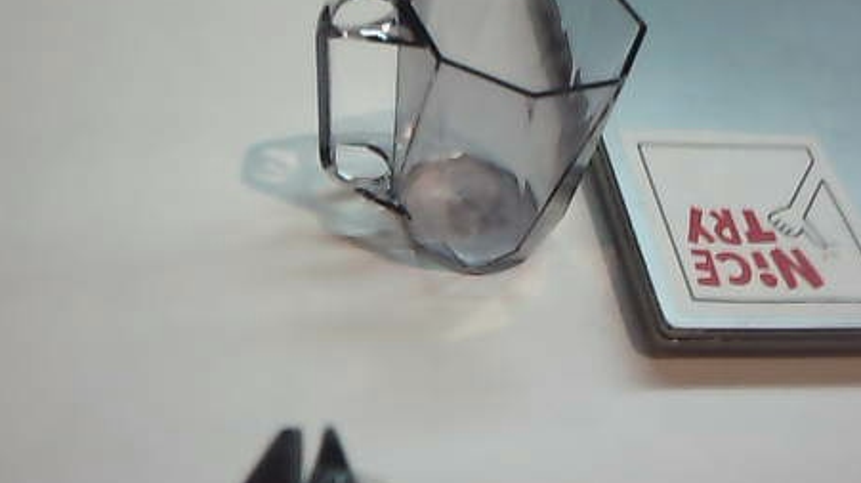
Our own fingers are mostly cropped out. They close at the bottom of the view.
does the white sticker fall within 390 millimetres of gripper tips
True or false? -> true
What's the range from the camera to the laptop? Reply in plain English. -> From where the picture was taken, the laptop is about 366 millimetres away.
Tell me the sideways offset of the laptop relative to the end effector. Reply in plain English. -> The side offset from the fingertips to the laptop works out to 174 millimetres right.
